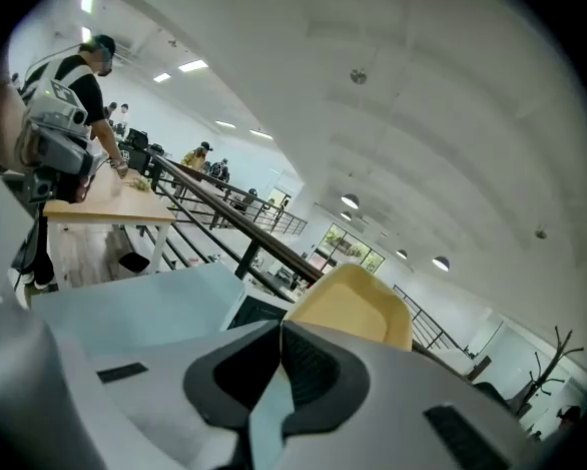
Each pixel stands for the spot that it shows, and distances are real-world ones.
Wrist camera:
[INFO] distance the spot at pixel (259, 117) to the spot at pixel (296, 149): 1.5 m
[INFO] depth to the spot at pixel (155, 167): 1.1 m
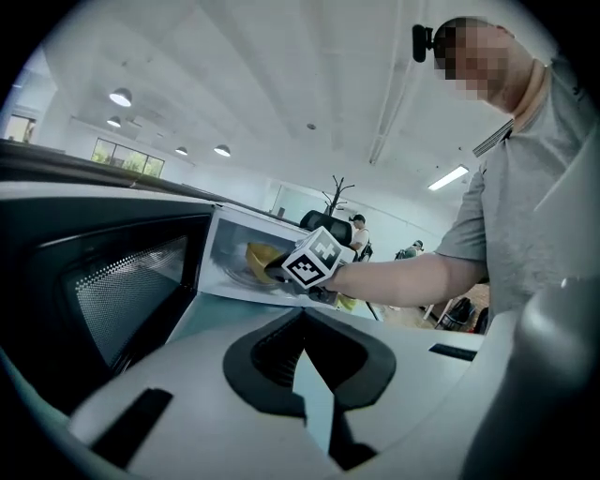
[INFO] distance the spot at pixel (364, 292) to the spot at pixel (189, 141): 7.8 m
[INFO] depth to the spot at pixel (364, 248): 2.4 m
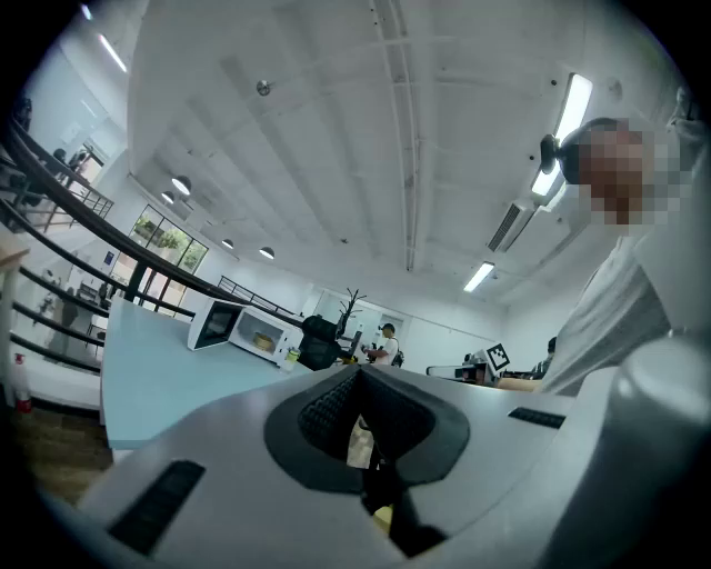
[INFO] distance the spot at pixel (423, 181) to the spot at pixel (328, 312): 4.4 m
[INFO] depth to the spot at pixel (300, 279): 5.7 m
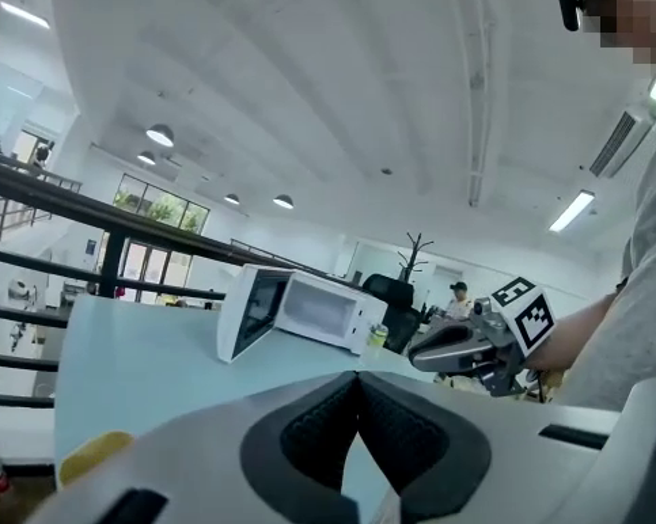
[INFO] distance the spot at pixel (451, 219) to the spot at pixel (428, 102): 2.7 m
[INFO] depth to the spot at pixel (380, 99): 2.6 m
